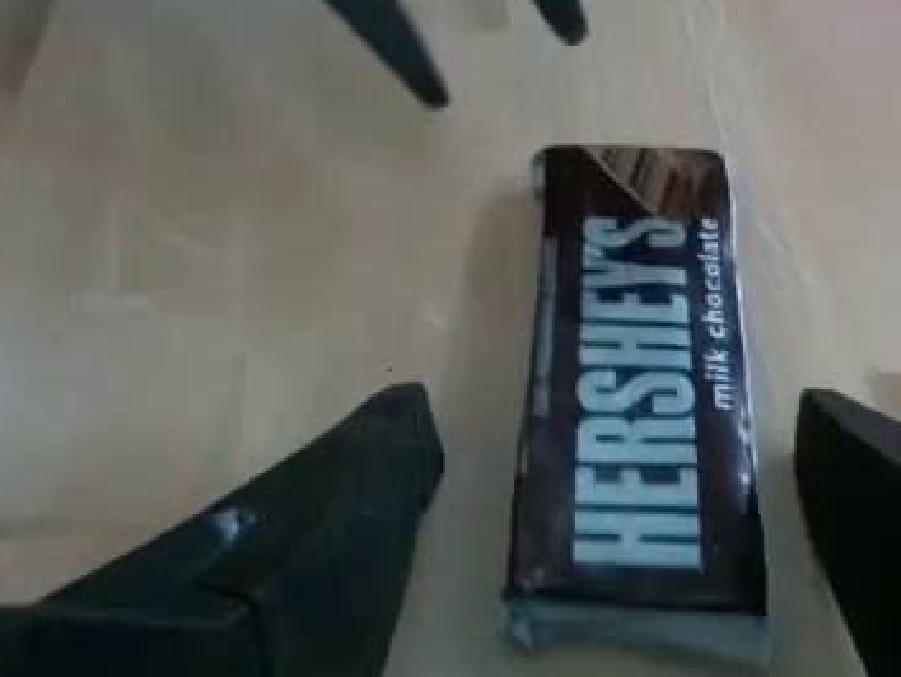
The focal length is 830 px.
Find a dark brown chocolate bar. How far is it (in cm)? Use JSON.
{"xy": [637, 551], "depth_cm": 8.9}
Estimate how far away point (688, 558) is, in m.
0.09
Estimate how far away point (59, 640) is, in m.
0.04
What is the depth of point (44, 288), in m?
0.12
